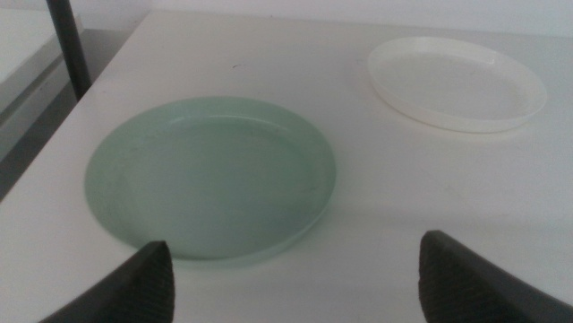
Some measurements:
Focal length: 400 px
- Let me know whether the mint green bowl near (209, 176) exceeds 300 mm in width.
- No
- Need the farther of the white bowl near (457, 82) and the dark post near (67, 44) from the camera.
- The white bowl
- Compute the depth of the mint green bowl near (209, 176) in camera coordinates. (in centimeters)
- 32.3 cm
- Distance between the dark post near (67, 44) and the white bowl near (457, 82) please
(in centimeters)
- 40.9 cm
